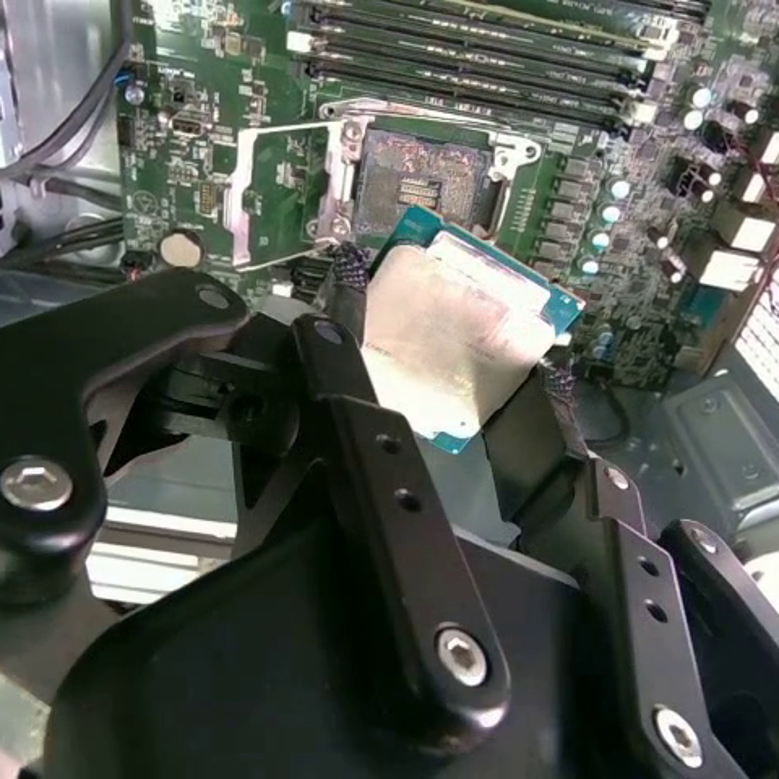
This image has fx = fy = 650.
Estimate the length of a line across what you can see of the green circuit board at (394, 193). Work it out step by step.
Real size ≈ 26.4 cm
Opposite edges: (125, 193), (672, 193)
Apparent size = 672 − 125 = 547 px
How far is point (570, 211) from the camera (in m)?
0.31
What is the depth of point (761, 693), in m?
0.09
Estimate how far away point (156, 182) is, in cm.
31.0
